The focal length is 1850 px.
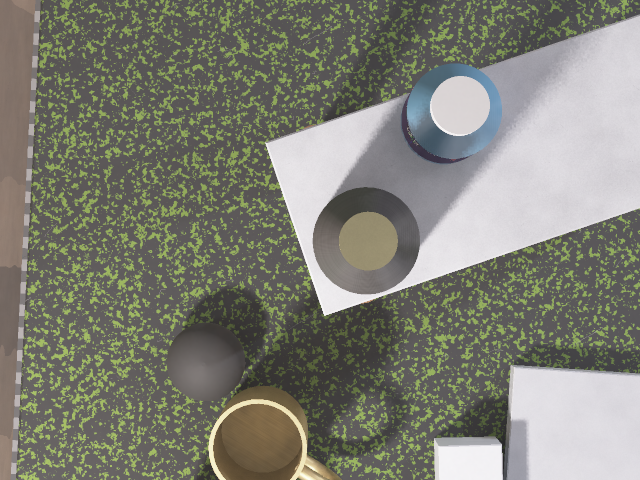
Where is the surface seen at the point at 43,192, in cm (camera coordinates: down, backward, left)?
(-3.5, -136.3, 20.4)

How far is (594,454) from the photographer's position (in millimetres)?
1338

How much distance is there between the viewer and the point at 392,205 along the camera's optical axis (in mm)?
973

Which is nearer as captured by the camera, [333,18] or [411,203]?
[411,203]

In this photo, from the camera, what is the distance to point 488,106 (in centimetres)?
94.6

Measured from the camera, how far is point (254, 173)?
4.472 ft

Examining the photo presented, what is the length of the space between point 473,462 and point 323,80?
0.30m

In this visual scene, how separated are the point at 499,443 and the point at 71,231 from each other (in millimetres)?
350

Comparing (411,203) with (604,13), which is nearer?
(411,203)

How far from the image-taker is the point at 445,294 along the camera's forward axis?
1363 millimetres

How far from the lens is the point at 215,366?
51.49 inches

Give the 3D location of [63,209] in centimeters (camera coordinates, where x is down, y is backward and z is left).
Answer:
(-2.3, -136.3, 18.9)

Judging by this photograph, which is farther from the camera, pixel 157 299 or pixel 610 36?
pixel 157 299

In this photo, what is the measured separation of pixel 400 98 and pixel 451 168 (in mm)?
51

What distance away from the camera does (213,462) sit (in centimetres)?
125.1

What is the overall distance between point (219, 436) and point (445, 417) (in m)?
0.17

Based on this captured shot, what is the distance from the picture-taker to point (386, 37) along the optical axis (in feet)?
4.47
